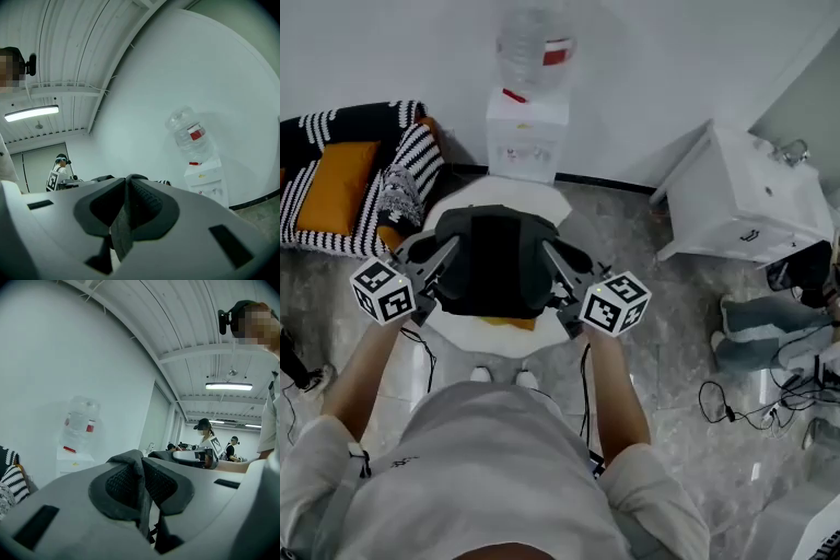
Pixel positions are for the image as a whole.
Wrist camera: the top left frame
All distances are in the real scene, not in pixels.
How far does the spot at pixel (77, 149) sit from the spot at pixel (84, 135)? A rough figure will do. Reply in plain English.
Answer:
Close to 0.7 m.
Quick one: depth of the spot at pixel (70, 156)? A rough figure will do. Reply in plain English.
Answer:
Close to 2.3 m.
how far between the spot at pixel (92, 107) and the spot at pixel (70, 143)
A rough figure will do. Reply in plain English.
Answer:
roughly 1.7 m
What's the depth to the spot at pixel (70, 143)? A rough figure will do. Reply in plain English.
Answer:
2.5 m from the camera.
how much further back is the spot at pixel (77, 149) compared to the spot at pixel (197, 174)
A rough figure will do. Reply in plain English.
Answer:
Something like 2.1 m.
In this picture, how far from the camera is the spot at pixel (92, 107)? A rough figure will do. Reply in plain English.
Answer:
About 2.1 m from the camera.
